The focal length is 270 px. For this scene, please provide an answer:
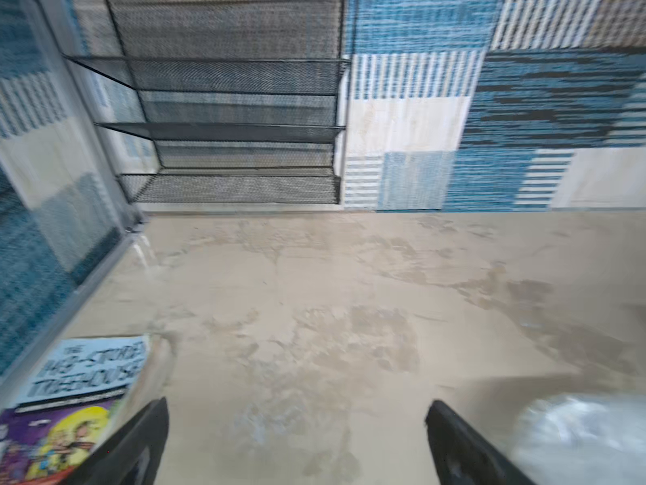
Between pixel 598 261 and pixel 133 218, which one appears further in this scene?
pixel 133 218

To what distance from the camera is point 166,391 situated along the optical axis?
25.3 centimetres

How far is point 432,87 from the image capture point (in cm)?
45.5

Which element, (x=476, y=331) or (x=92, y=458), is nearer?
(x=92, y=458)

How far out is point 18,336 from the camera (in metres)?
0.324

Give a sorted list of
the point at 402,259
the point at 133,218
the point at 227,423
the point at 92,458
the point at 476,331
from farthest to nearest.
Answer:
the point at 133,218 → the point at 402,259 → the point at 476,331 → the point at 227,423 → the point at 92,458

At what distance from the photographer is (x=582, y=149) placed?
52.0 cm

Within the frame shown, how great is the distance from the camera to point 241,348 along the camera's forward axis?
0.288 metres

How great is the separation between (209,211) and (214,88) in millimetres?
189

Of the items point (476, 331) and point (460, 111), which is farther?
point (460, 111)

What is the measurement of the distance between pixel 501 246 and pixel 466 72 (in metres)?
0.263

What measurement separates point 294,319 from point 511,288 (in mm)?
275

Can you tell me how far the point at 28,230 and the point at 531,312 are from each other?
0.645 m

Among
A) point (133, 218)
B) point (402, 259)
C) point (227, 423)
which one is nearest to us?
point (227, 423)

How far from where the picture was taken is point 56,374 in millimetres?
242

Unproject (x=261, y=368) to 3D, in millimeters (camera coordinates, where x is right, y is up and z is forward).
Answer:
(-64, -120, 273)

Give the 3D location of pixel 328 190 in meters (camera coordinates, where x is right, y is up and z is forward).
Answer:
(0.008, 0.093, 0.515)

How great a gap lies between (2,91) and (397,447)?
0.569 m

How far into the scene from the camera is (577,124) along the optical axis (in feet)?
1.624

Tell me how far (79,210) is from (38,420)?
0.318m

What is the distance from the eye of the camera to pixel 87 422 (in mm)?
211

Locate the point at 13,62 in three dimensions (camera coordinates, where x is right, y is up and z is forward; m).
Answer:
(-0.395, 0.216, 0.312)

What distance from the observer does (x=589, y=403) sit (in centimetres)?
20.8
